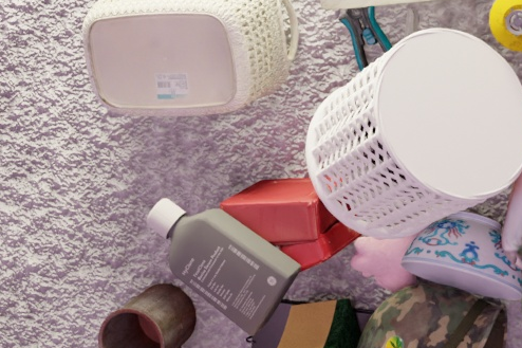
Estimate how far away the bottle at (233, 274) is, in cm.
107.9
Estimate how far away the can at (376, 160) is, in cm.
117.7
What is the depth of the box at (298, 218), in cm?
116.2
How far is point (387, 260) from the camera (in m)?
1.16
